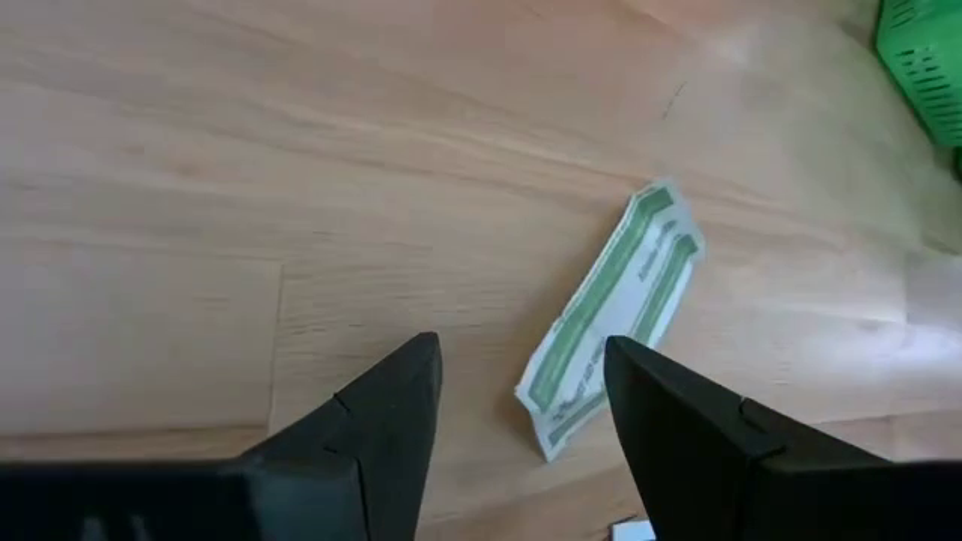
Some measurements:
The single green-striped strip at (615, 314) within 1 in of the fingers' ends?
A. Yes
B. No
B
